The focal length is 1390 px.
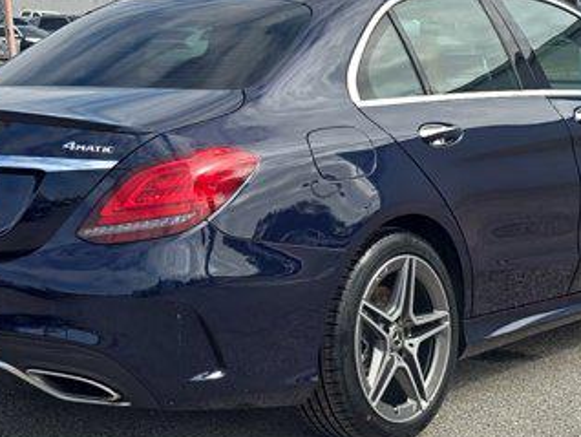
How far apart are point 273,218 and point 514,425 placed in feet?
4.20

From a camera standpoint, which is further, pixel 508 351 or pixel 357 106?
pixel 508 351

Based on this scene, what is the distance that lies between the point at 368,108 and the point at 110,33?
1.09 m

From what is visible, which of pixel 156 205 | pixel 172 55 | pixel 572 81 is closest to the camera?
pixel 156 205

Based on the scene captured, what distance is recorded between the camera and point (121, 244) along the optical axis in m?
4.01

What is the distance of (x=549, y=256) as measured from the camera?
5.25 meters

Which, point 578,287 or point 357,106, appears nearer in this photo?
point 357,106

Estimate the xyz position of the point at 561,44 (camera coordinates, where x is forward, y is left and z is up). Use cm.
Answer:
(569, -111, 71)

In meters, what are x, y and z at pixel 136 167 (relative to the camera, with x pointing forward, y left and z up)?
(4.04, 0.45, 0.15)

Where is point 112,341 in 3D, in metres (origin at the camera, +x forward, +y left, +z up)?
(4.00, 0.51, -0.35)

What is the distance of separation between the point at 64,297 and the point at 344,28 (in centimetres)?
145

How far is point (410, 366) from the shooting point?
4.65 metres

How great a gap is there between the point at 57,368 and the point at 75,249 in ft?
1.15

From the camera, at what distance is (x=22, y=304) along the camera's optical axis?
4.06 m

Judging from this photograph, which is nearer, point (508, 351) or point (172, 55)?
point (172, 55)

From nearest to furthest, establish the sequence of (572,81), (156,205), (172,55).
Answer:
1. (156,205)
2. (172,55)
3. (572,81)

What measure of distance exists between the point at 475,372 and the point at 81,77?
2009 millimetres

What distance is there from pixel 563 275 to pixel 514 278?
1.12 ft

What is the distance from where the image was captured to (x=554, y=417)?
4.92 meters

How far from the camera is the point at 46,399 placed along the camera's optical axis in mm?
5278

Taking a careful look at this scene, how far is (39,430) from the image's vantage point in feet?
16.2

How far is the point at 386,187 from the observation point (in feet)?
14.8

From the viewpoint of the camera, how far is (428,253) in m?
4.69
